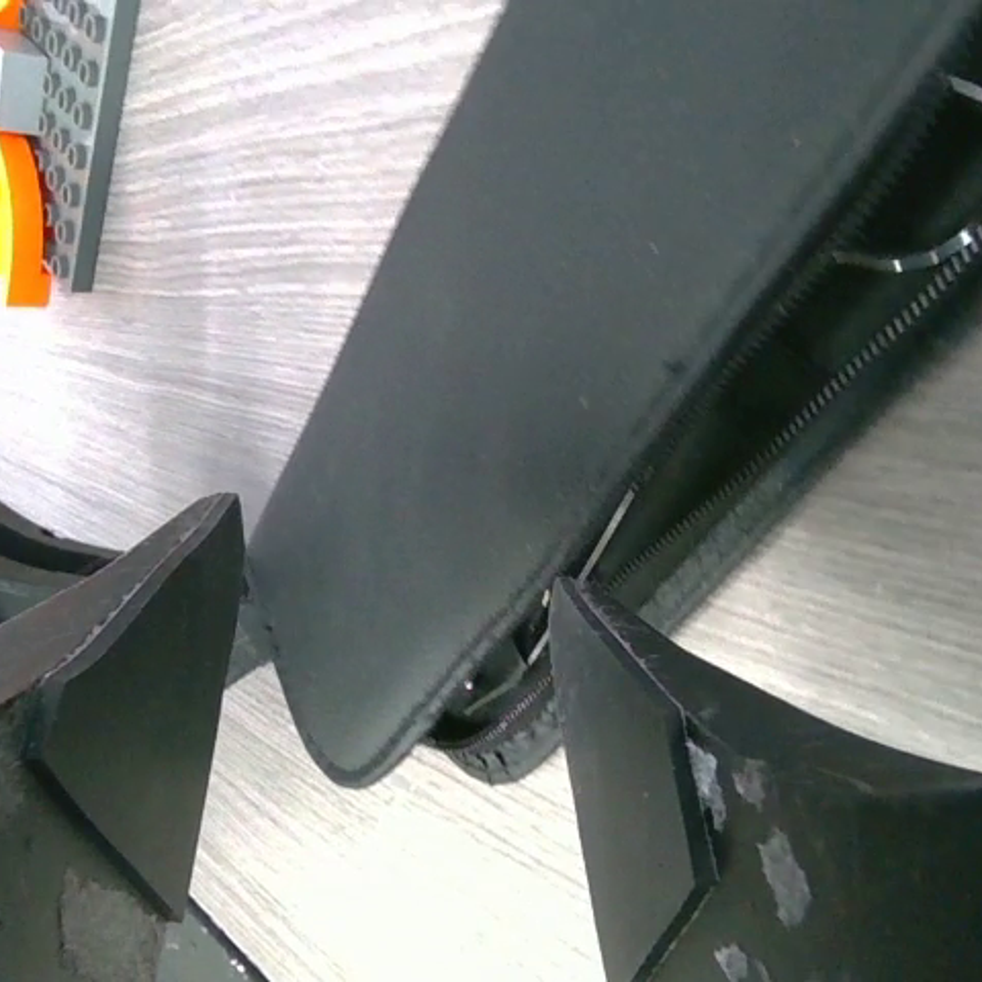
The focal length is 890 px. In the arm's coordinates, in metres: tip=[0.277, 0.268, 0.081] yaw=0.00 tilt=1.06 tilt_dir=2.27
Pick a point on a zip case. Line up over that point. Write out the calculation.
Zip case: at (571, 444)
Where the gripper would land: (539, 559)
Offset right in the image ~ 0.007 m
Offset up in the image ~ 0.024 m
Image right, in the arm's axes = (cos(yaw), sin(yaw)) = (cos(0.00), sin(0.00)) = (1.000, 0.000)
Image up, in the arm's axes = (-sin(yaw), cos(yaw)) = (0.000, 1.000)
Move = offset right * image right + offset up * image up = 0.007 * (1.000, 0.000) + 0.024 * (0.000, 1.000) = (0.007, 0.024) m
New position = tip + move = (0.277, 0.268) + (0.007, 0.024) = (0.284, 0.292) m
Length of the move = sqrt(0.007**2 + 0.024**2) = 0.025 m
Lined up already (within 0.02 m)? 0.025 >= 0.02, so no
